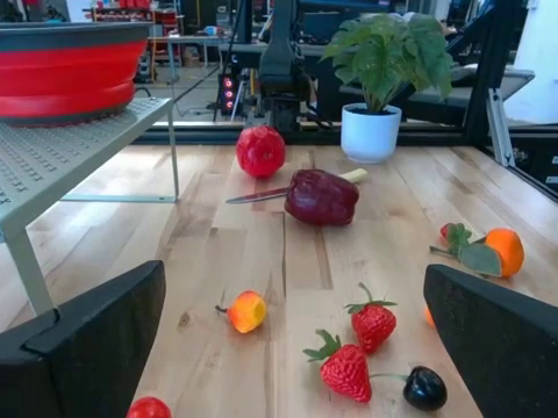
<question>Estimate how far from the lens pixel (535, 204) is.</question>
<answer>20.6 inches</answer>
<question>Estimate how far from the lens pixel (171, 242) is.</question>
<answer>16.5 inches</answer>
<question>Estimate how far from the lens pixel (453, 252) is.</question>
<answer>16.0 inches</answer>
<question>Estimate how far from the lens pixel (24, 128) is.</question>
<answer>12.9 inches</answer>
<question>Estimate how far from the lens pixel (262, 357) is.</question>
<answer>11.0 inches</answer>
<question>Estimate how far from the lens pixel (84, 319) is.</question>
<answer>2.7 inches</answer>
